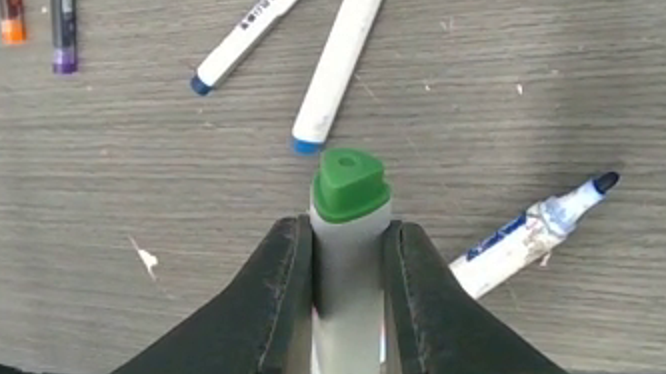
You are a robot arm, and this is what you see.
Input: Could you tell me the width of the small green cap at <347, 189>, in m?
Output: 0.012 m
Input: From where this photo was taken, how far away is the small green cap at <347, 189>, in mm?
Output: 135 mm
